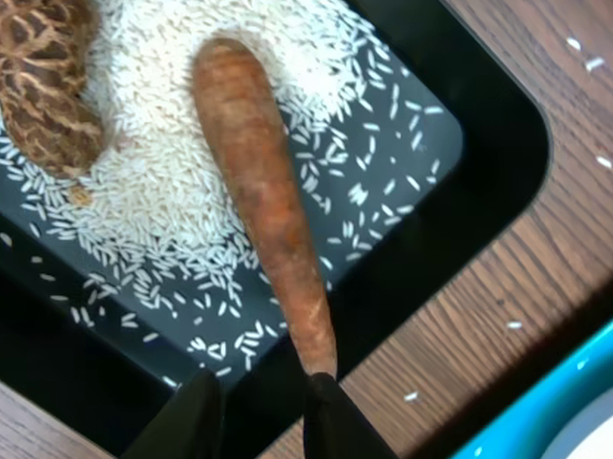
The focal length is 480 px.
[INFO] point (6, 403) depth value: 8.1 inches
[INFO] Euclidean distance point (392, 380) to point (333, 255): 2.7 inches
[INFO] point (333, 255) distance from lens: 7.8 inches
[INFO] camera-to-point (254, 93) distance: 6.0 inches
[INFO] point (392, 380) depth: 8.8 inches
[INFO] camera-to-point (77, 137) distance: 6.1 inches
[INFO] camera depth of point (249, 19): 6.5 inches
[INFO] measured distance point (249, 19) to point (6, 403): 7.8 inches
